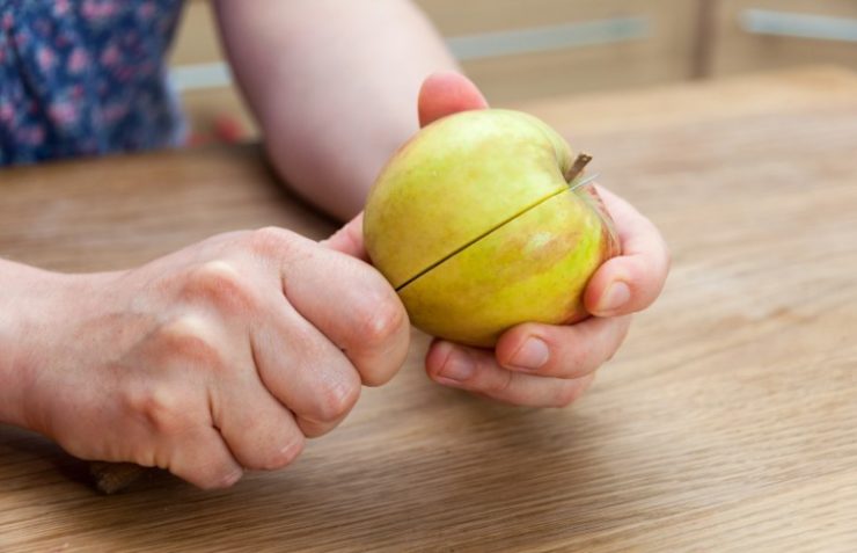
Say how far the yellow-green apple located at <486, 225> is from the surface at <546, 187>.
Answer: 0.022 meters
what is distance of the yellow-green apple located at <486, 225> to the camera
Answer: 0.478 meters
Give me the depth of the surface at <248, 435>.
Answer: 0.471 meters
